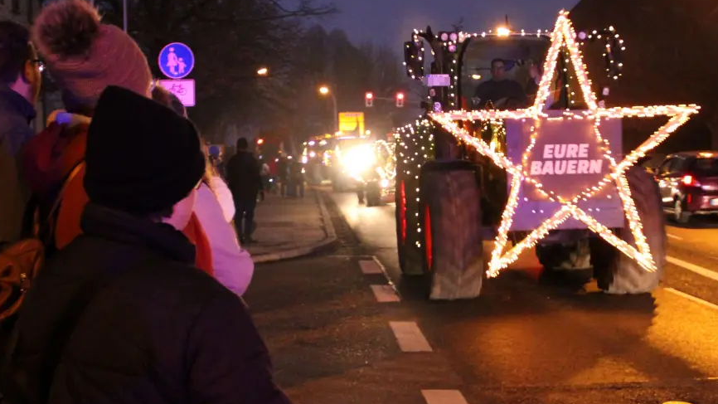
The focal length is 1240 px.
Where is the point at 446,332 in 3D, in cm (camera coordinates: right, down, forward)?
(77, 114, 1083)

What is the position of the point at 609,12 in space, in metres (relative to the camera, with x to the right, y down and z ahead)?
(14.45, -10.87, 71.78)

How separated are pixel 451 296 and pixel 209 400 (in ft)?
33.6

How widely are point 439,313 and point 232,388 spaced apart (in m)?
9.77

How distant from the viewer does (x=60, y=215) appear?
2.92 meters

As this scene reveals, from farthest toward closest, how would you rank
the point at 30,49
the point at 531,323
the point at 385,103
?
the point at 385,103
the point at 531,323
the point at 30,49

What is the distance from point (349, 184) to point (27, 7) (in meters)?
16.0

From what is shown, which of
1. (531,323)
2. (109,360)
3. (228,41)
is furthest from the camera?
(228,41)

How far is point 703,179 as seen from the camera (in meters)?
24.1

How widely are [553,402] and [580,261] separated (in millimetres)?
6899

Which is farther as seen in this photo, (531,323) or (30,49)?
(531,323)

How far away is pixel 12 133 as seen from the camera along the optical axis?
3.88 m

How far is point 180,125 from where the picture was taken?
8.15 feet

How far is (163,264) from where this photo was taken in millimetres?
2364

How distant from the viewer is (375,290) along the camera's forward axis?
46.3ft

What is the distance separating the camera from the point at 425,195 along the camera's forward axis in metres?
12.3

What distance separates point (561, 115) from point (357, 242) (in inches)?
405

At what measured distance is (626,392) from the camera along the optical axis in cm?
809

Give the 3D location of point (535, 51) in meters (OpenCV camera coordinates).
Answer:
(1.97, -1.68, 13.95)

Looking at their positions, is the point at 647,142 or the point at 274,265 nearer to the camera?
the point at 647,142

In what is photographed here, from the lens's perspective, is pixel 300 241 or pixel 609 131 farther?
pixel 300 241

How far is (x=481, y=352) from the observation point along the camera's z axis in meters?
9.76

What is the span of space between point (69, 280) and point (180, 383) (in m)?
0.32
